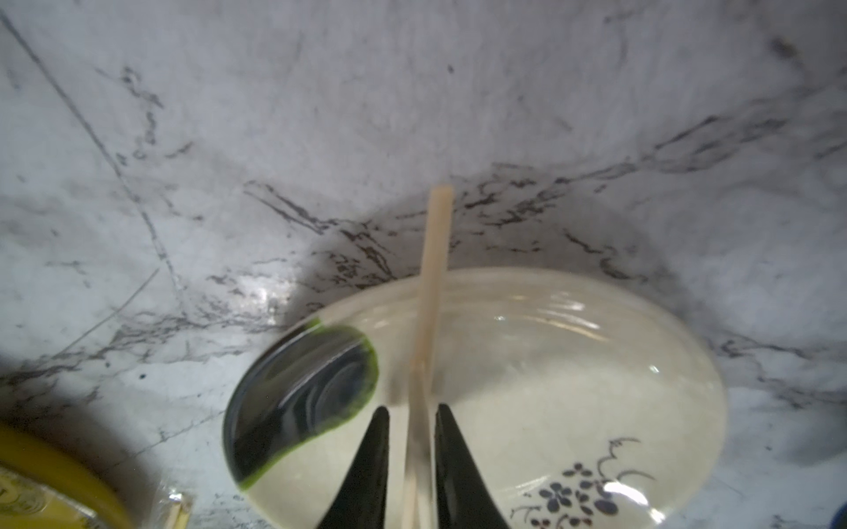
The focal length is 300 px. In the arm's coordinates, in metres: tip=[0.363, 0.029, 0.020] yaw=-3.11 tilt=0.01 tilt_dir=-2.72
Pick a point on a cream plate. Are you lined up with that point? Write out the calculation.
Cream plate: at (596, 366)
Spot straight below the gripper: (414, 408)
Gap right in the picture ~ 0.055 m
Gap up in the picture ~ 0.019 m
Picture right, in the arm's axes = (cos(yaw), sin(yaw)) = (cos(-3.11), sin(-3.11)) = (-1.000, -0.032)
Picture up, in the arm's axes = (-sin(yaw), cos(yaw)) = (0.032, -1.000)
Move = gap right * picture right + gap up * picture up = 0.055 * (-1.000, -0.032) + 0.019 * (0.032, -1.000) = (-0.054, -0.021) m
New position = tip + move = (0.363, 0.029) + (-0.054, -0.021) = (0.309, 0.008) m
Distance to move = sqrt((-0.054)**2 + (-0.021)**2) = 0.058 m
Lined up (within 0.02 m)? 0.058 >= 0.02, so no
